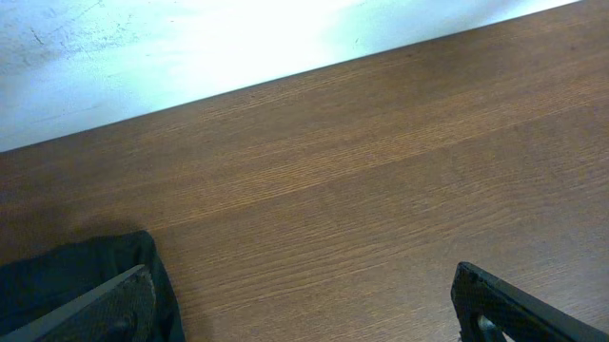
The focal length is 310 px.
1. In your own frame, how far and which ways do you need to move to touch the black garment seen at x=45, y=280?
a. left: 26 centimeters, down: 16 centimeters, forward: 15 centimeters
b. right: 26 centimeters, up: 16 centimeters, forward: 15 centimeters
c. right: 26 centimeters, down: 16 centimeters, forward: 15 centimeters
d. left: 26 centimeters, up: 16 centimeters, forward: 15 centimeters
a
